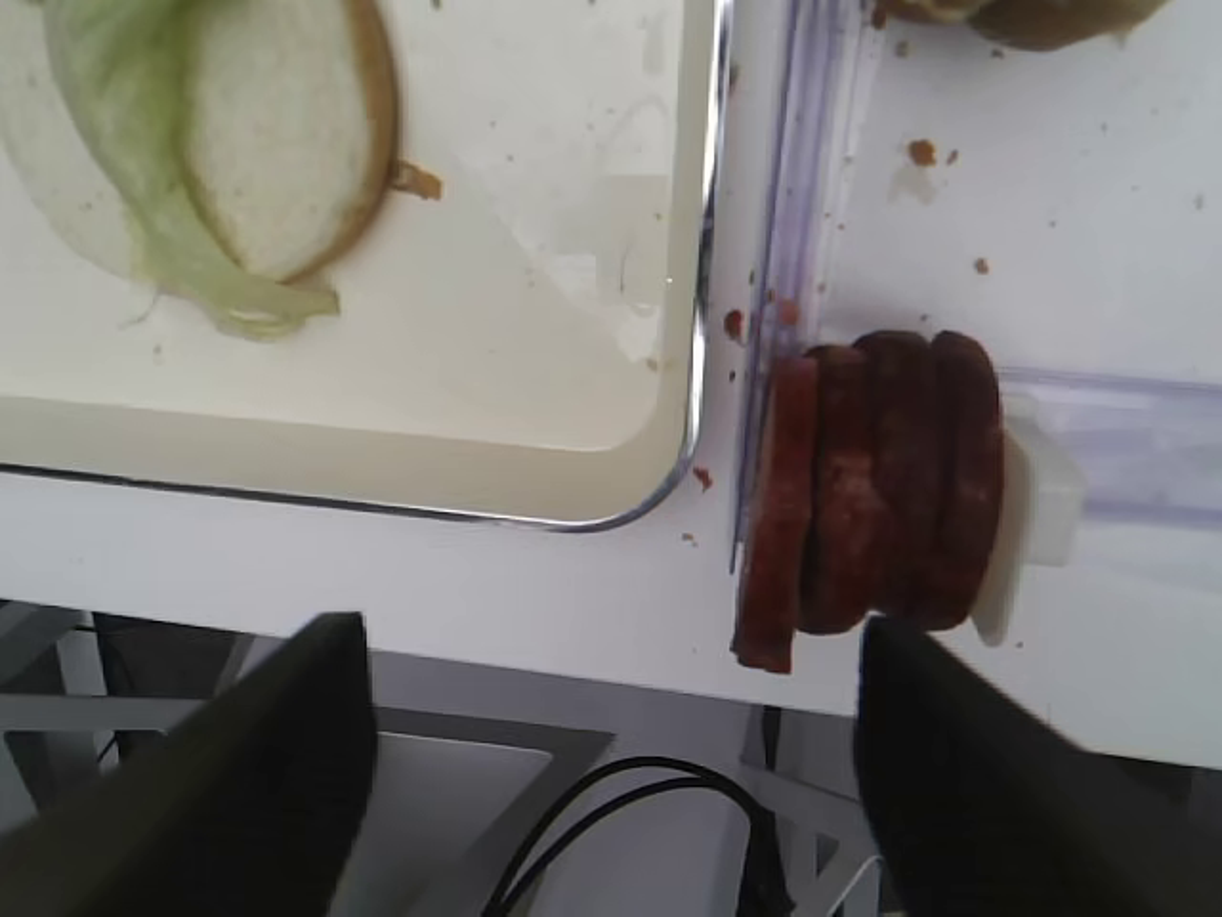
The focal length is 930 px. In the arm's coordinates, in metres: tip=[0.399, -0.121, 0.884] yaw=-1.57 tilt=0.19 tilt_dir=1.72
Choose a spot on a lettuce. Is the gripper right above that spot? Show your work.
Lettuce: pixel (117, 48)
Where the gripper would land: (693, 413)
Gap right in the image ≈ -0.111 m
Gap up in the image ≈ 0.073 m
Image right, in the arm's axes = (cos(yaw), sin(yaw)) = (cos(-1.57), sin(-1.57)) = (0.001, -1.000)
Image up, in the arm's axes = (-sin(yaw), cos(yaw)) = (1.000, 0.001)
Move = gap right · image right + gap up · image up = -0.111 · (0.001, -1.000) + 0.073 · (1.000, 0.001) = (0.073, 0.111) m
Target = tip + move = (0.399, -0.121) + (0.073, 0.111) = (0.472, -0.010) m
Length of the move = √(0.073² + 0.111²) = 0.133 m
Lined up (within 0.02 m)? 0.133 ≥ 0.02, so no
